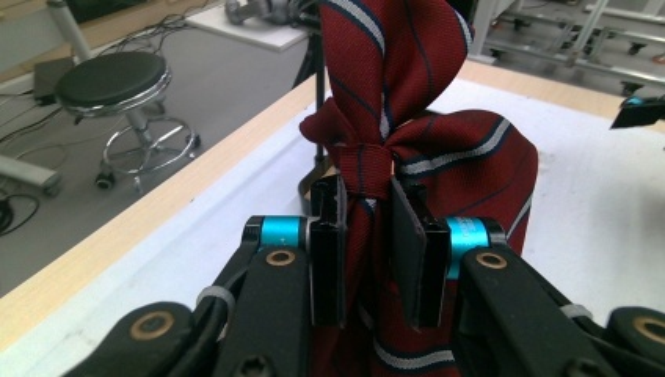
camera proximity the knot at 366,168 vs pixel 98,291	the knot at 366,168
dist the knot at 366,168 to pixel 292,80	1.807 m
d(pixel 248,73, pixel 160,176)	0.855 m
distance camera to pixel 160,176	1.256 m
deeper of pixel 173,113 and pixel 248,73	pixel 248,73
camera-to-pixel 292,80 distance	1.795 m
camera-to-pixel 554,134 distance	0.429 m
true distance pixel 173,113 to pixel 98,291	1.483 m
